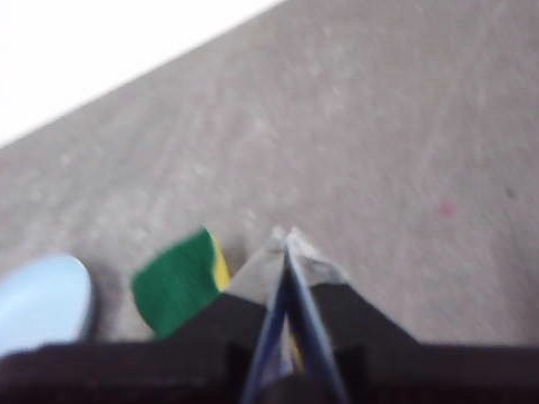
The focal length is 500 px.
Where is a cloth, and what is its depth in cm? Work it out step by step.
Position in the image: (180, 295)
Endpoints: (139, 313), (220, 249)
Apparent size = sqrt((220 - 139)**2 + (313 - 249)**2) = 103 px
Actual size ~ 6.8 cm
Depth = focal length * actual size / apparent size = 500 * 6.8 / 103 = 33.0 cm
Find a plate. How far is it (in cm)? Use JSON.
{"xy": [11, 318], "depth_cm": 45.8}
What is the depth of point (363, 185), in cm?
36.1
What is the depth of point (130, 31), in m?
0.825
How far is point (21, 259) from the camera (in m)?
0.556
